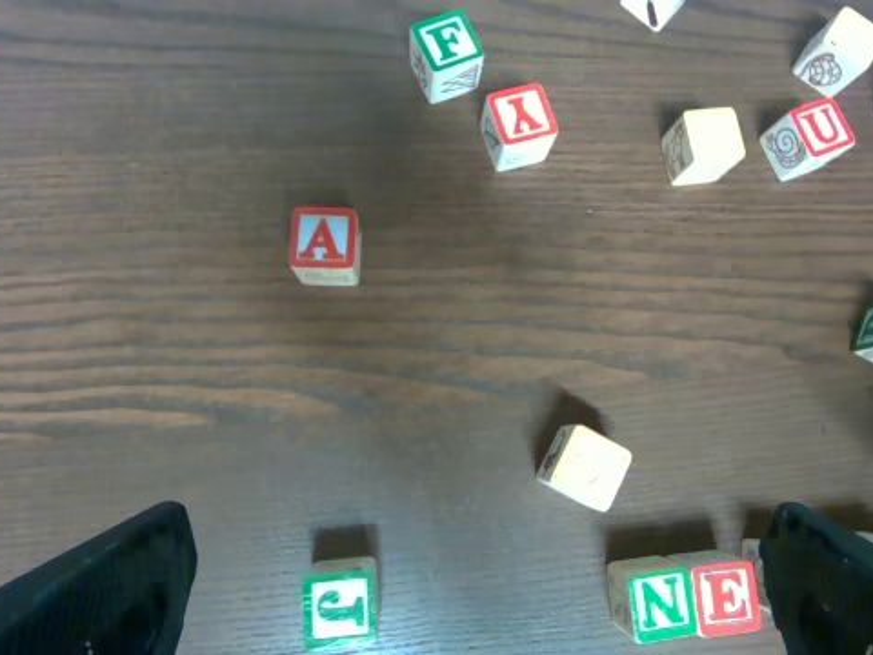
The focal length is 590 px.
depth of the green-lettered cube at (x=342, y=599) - 25 cm
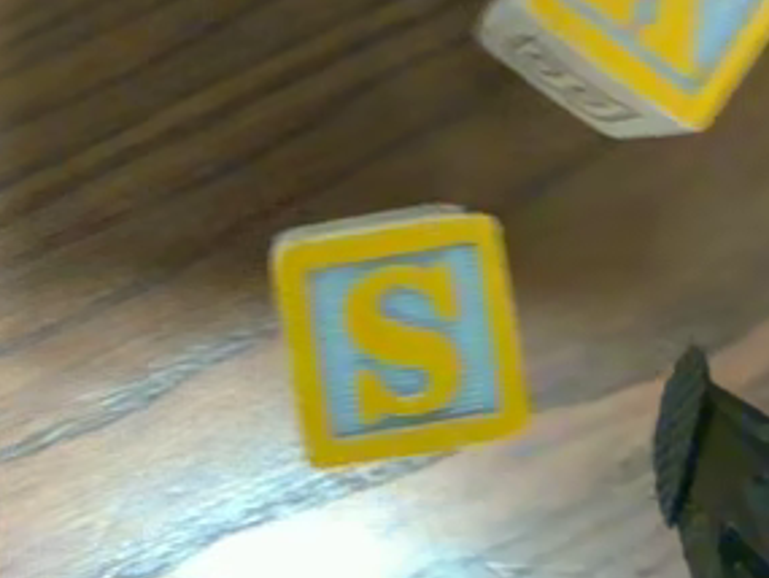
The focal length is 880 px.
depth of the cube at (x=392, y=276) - 11 cm
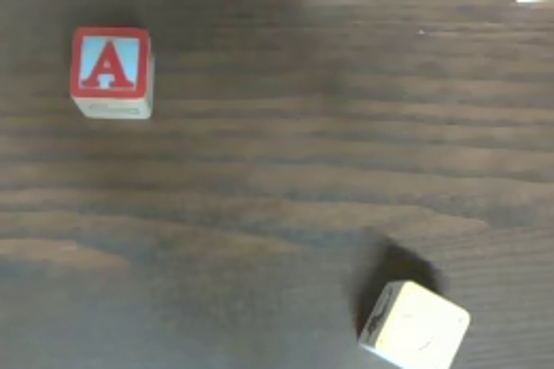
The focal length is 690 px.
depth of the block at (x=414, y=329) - 27 cm
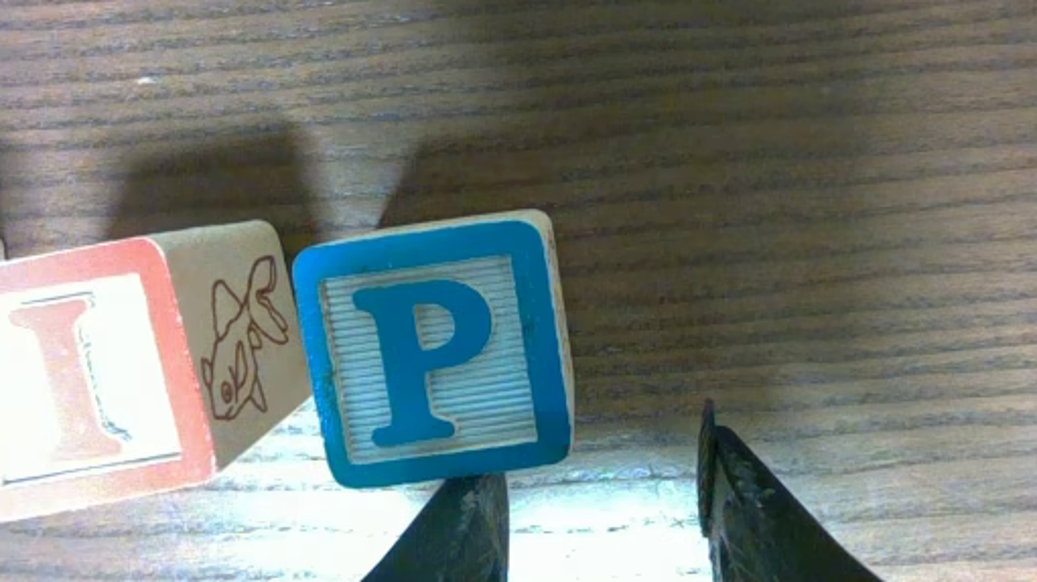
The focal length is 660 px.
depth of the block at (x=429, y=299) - 8 cm
